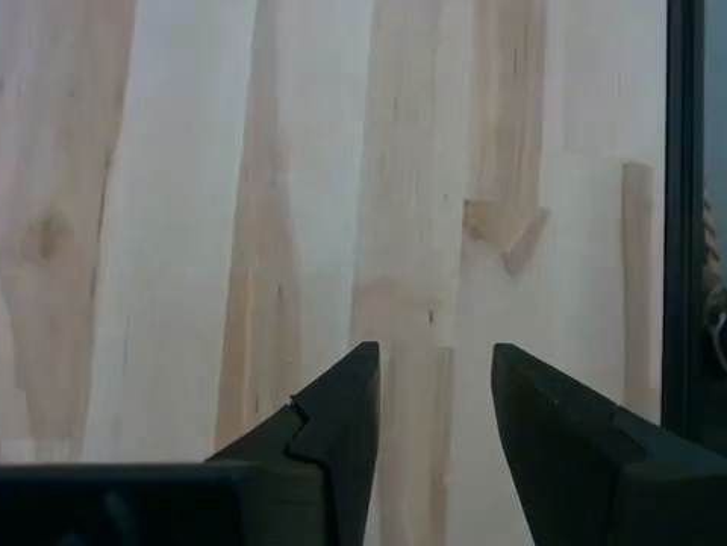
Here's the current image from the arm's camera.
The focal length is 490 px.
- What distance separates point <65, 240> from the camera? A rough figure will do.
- The picture puts point <65, 240> at a depth of 18 cm.
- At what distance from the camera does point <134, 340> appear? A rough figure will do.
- From the lens, point <134, 340> is about 18 cm away.
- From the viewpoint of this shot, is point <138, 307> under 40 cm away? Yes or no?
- Yes.
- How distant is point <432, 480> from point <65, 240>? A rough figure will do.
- The Euclidean distance from point <65, 240> to point <432, 480> measures 16 cm.
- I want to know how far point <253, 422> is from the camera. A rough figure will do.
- Point <253, 422> is at a depth of 18 cm.
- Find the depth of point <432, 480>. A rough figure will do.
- Relative to the camera, point <432, 480> sits at a depth of 19 cm.
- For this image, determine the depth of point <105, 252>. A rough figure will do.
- The distance from the camera to point <105, 252> is 18 cm.
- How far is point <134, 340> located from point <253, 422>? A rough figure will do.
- The vector from point <134, 340> to point <253, 422> has a length of 5 cm.
